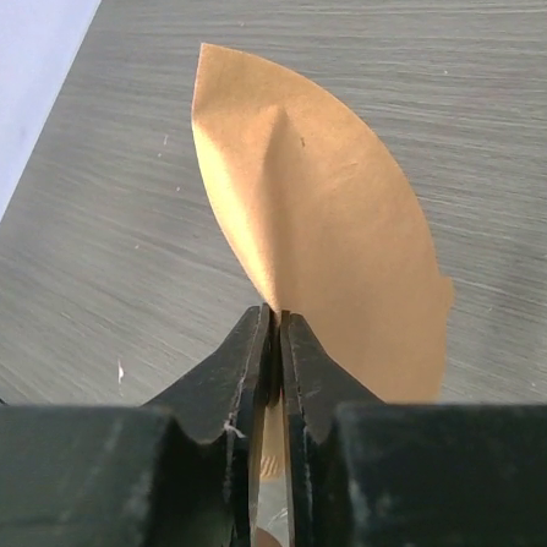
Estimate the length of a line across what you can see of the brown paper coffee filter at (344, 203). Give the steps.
Real size ≈ 4.8 cm
Opposite edges: (246, 270), (400, 167)
Apparent size = √((400 - 246)² + (270 - 167)²) = 185 px
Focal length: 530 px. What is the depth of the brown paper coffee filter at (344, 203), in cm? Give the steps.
Distance from the camera = focal length · real size / apparent size = 530 · 4.8 / 185 = 13.8 cm
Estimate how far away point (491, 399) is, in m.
0.333
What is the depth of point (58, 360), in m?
0.558
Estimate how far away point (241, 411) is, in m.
0.080
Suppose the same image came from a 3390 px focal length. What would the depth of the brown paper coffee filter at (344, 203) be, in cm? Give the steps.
Distance from the camera = focal length · real size / apparent size = 3390 · 4.8 / 185 = 88.0 cm
